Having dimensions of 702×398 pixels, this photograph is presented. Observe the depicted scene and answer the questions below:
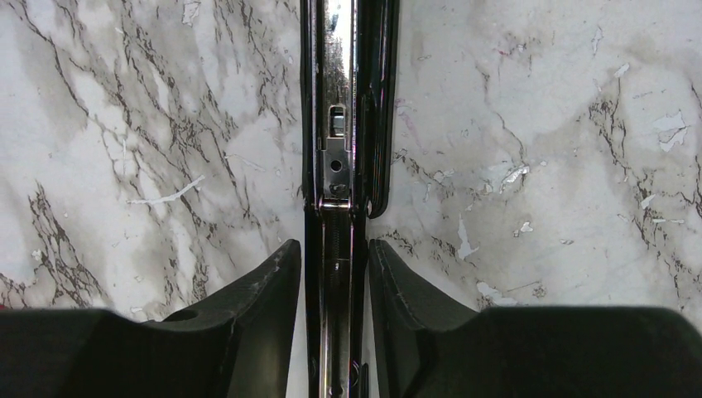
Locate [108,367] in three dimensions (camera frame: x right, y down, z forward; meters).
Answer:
(-0.023, 0.015, 0.033)

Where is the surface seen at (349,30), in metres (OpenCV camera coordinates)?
(-0.002, -0.060, 0.125)

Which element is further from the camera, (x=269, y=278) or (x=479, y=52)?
(x=479, y=52)

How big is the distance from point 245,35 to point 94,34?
72 mm

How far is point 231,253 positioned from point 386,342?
108mm

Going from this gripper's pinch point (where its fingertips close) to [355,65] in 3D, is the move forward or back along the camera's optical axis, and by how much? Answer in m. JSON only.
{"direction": "back", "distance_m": 0.022}

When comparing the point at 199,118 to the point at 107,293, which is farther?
the point at 107,293

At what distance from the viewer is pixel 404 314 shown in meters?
0.07

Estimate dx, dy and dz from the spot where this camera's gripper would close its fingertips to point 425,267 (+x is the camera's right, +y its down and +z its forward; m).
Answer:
(0.040, 0.010, 0.015)

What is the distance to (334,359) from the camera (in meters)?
0.16

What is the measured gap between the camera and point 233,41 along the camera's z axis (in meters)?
0.16

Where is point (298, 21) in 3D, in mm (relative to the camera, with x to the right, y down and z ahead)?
(-24, -77, 151)

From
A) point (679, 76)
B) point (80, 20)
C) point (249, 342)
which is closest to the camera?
point (249, 342)

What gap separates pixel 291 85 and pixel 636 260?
0.17 m

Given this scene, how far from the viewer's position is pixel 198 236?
0.17m

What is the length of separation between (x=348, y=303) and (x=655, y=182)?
0.14m

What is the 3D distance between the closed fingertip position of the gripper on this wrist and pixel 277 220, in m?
0.04

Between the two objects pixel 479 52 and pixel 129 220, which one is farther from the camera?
pixel 129 220

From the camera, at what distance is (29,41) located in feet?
0.54

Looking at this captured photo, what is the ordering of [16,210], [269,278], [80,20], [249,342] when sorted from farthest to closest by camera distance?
[16,210] → [80,20] → [269,278] → [249,342]

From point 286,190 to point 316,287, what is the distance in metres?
0.05

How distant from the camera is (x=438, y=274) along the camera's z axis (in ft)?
0.54

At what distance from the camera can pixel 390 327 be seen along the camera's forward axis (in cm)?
7.9

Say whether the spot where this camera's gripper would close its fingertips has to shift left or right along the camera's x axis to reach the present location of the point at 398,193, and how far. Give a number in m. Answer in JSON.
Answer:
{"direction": "right", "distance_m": 0.027}

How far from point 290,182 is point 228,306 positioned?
0.294 feet

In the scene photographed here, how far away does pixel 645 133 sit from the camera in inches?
5.68

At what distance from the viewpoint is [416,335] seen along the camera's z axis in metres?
0.05
